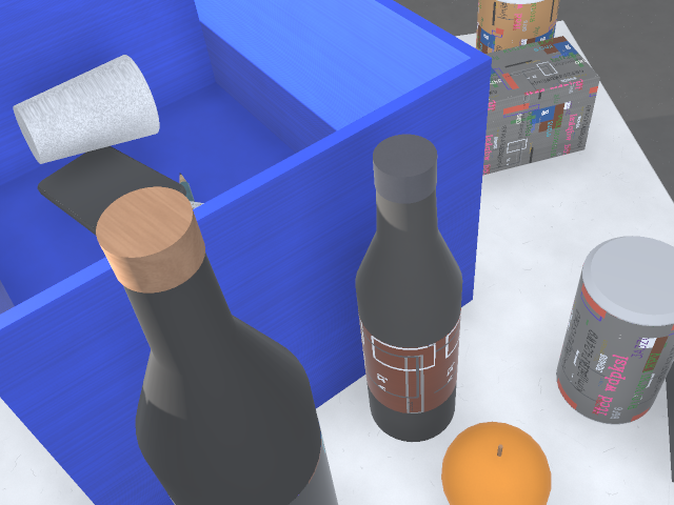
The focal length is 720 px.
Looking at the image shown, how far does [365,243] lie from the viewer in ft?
1.405

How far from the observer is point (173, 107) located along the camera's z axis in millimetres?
758

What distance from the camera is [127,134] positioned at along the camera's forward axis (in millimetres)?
653

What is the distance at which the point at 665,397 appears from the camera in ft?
1.616

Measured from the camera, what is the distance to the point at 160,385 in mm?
267

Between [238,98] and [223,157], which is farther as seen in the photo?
[238,98]

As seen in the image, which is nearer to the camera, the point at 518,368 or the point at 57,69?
the point at 518,368

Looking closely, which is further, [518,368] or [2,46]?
[2,46]

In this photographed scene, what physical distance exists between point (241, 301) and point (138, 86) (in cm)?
32.7

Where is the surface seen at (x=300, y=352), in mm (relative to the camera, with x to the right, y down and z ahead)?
(-23, 64, 456)

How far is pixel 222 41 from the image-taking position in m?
0.702

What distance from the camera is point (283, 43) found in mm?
589

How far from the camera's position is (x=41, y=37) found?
64.0cm

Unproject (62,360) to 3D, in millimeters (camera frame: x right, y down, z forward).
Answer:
(-128, 50, 335)

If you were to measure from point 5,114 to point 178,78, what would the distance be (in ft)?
0.570

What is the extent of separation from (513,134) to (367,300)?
297 mm

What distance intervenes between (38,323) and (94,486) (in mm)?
138

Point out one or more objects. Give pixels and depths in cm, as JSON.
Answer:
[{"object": "bottle", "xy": [210, 370], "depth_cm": 26.0}, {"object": "can", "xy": [619, 330], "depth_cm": 40.6}, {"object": "cup", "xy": [88, 112], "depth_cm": 62.4}]
